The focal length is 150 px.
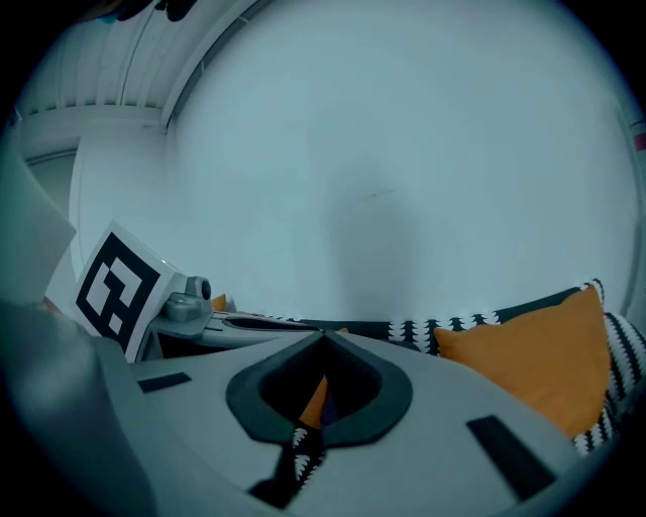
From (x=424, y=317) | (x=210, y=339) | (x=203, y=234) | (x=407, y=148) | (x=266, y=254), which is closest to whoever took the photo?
(x=210, y=339)

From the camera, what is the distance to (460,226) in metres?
0.300

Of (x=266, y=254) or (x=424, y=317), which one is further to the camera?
(x=266, y=254)

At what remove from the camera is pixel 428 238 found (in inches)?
13.54

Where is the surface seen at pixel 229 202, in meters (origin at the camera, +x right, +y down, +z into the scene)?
(-0.469, -0.265, 0.656)

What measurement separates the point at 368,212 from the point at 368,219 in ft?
0.063

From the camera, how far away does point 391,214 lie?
37.3 centimetres

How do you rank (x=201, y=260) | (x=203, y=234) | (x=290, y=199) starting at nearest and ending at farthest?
(x=290, y=199)
(x=203, y=234)
(x=201, y=260)

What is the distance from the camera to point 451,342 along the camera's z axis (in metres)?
0.245

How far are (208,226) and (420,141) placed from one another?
1.106 meters

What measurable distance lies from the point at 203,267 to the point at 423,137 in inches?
55.62

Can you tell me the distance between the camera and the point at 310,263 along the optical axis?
0.521 metres

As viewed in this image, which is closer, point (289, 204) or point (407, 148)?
point (407, 148)

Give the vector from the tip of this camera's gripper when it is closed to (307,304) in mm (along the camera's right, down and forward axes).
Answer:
(-62, 135, 470)

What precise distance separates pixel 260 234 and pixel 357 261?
16.01 inches

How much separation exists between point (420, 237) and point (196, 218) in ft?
4.293

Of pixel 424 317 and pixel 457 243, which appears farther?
pixel 424 317

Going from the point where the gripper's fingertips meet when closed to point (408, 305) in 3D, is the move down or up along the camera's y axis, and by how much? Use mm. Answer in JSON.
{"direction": "down", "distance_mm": 91}

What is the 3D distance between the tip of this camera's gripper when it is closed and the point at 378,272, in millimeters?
355

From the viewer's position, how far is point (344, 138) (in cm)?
37.1

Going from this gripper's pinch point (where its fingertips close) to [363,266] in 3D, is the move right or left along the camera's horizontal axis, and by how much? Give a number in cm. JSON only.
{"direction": "right", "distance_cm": 12.1}

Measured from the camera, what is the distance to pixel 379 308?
44.7cm

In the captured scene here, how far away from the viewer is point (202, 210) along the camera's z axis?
32.26 inches

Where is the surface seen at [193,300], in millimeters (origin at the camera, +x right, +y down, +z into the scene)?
(-95, 32, 87)

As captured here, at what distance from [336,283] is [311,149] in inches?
17.18

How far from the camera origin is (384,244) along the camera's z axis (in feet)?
1.311

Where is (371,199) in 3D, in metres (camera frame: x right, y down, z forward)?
(0.125, -0.152, 0.385)
